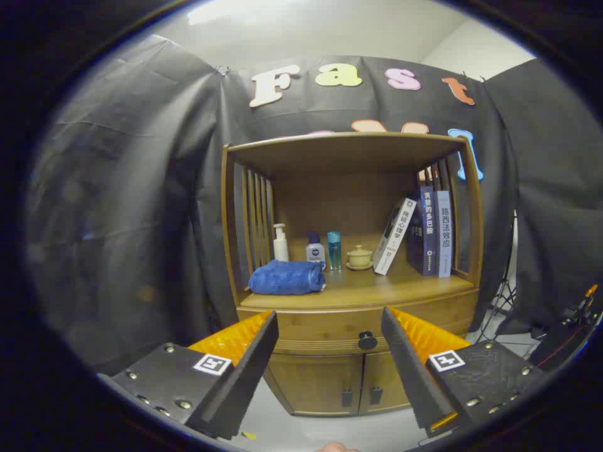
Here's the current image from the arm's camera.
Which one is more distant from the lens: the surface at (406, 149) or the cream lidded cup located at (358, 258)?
The cream lidded cup located at (358, 258) lies farther out.

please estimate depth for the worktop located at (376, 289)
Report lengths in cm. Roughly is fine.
43 cm from the camera.

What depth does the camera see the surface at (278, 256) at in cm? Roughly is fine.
About 69 cm from the camera.

